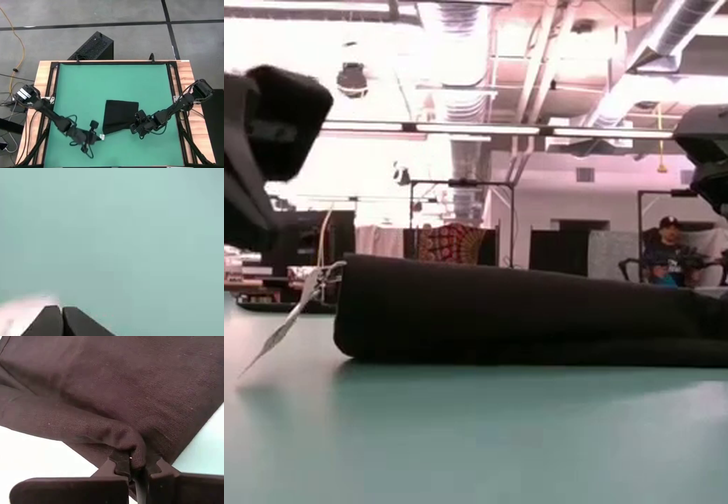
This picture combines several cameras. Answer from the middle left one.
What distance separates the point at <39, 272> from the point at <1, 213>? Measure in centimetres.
The distance is about 5cm.

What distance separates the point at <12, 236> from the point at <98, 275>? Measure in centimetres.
The distance is about 5cm.

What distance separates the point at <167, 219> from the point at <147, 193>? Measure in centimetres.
The distance is about 2cm.

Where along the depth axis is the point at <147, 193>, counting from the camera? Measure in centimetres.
About 20cm from the camera.

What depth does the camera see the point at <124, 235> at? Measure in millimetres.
The point at <124, 235> sits about 185mm away.

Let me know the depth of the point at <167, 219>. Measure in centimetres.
Approximately 19cm.

